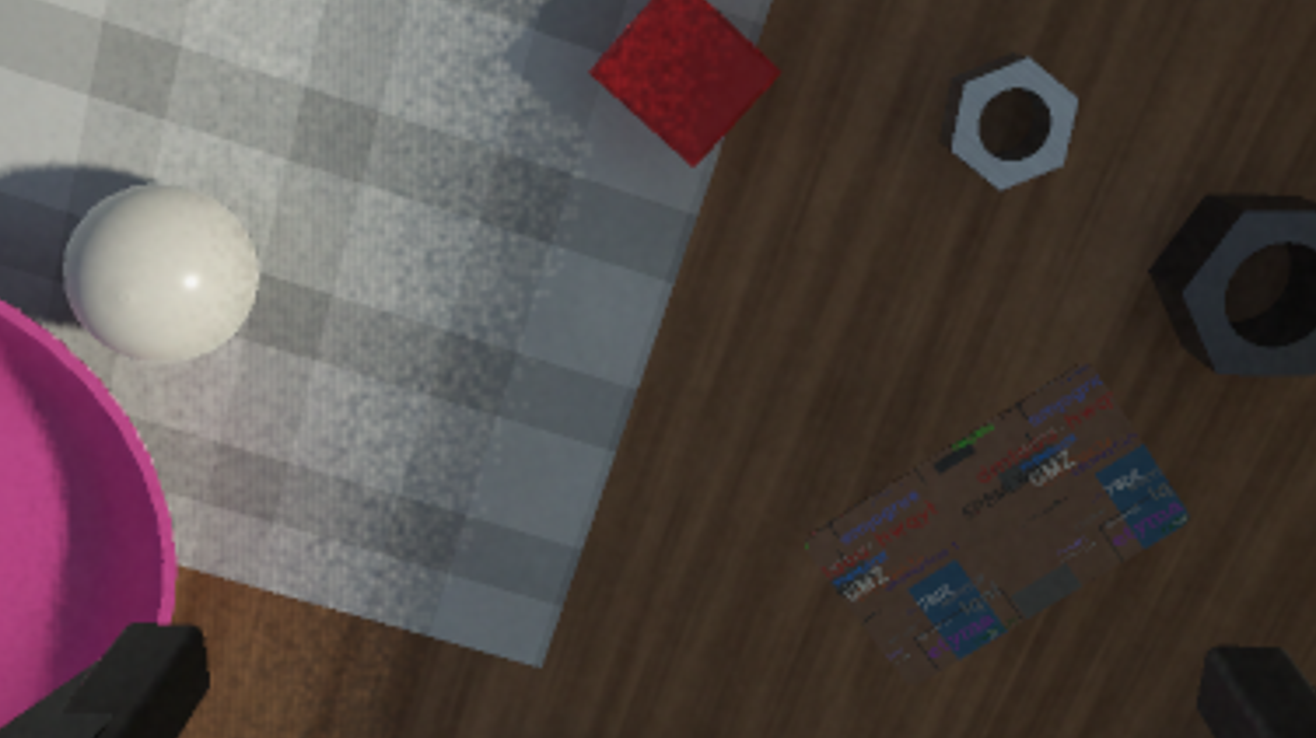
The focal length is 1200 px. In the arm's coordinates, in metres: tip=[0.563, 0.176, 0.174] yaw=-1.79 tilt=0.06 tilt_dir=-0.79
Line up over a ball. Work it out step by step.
Ball: at (159, 274)
Where the gripper would land: (683, 215)
Gap right in the picture ≈ -0.108 m
Gap up in the picture ≈ -0.006 m
Picture right, in the arm's axes = (cos(yaw), sin(yaw)) = (cos(-1.79), sin(-1.79)) = (-0.217, -0.976)
Picture up, in the arm's axes = (-sin(yaw), cos(yaw)) = (0.976, -0.217)
Move = gap right · picture right + gap up · picture up = -0.108 · (-0.217, -0.976) + (-0.006) · (0.976, -0.217) = (0.018, 0.107) m
New position = tip + move = (0.563, 0.176) + (0.018, 0.107) = (0.581, 0.283) m
Distance to move = √(0.018² + 0.107²) = 0.109 m
Lined up to begin with (within 0.02 m)? 0.109 ≥ 0.02, so no
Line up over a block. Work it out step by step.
Block: at (684, 71)
Where the gripper would land: (683, 215)
Gap right in the picture ≈ 0.000 m
Gap up in the picture ≈ 0.035 m
Picture right, in the arm's axes = (cos(yaw), sin(yaw)) = (cos(-1.79), sin(-1.79)) = (-0.217, -0.976)
Picture up, in the arm's axes = (-sin(yaw), cos(yaw)) = (0.976, -0.217)
Move = gap right · picture right + gap up · picture up = 0.000 · (-0.217, -0.976) + 0.035 · (0.976, -0.217) = (0.034, -0.008) m
New position = tip + move = (0.563, 0.176) + (0.034, -0.008) = (0.597, 0.168) m
Distance to move = √(0.034² + (-0.008)²) = 0.035 m
Lined up to begin with (within 0.02 m)? 0.035 ≥ 0.02, so no
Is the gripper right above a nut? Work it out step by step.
Nut: at (1041, 134)
Where the gripper would land: (683, 215)
Gap right in the picture ≈ 0.081 m
Gap up in the picture ≈ 0.021 m
Picture right, in the arm's axes = (cos(yaw), sin(yaw)) = (cos(-1.79), sin(-1.79)) = (-0.217, -0.976)
Picture up, in the arm's axes = (-sin(yaw), cos(yaw)) = (0.976, -0.217)
Move = gap right · picture right + gap up · picture up = 0.081 · (-0.217, -0.976) + 0.021 · (0.976, -0.217) = (0.003, -0.084) m
New position = tip + move = (0.563, 0.176) + (0.003, -0.084) = (0.566, 0.092) m
Distance to move = √(0.003² + (-0.084)²) = 0.084 m
Lined up (within 0.02 m)? 0.084 ≥ 0.02, so no
